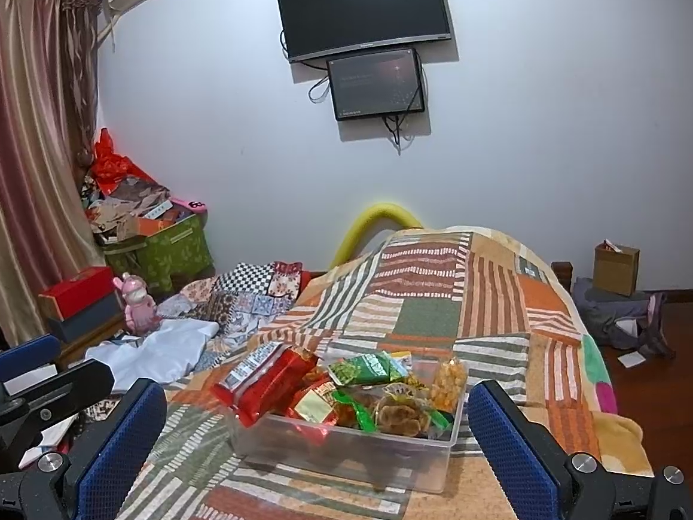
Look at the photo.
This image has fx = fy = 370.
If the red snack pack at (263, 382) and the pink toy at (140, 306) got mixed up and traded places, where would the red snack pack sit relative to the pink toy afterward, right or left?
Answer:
left
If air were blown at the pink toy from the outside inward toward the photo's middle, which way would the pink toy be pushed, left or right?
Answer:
right
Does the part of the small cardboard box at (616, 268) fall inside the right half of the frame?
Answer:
yes
